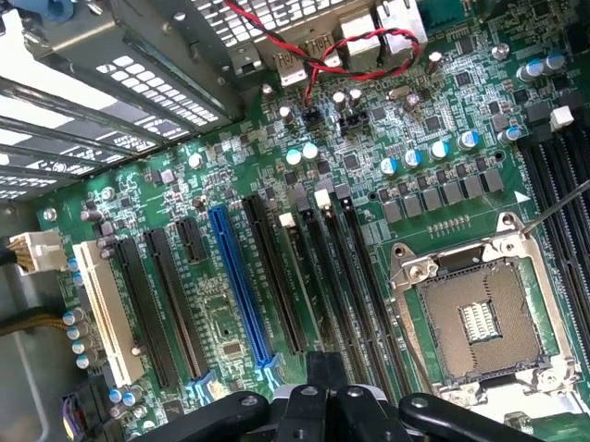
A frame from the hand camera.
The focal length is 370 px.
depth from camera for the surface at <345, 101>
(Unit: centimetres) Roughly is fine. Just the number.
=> 19
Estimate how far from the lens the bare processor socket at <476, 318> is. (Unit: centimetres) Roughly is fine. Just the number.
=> 19
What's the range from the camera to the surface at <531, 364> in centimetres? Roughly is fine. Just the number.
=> 18
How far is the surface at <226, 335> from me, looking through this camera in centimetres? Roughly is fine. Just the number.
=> 21
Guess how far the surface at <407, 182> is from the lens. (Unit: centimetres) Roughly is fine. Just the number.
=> 19
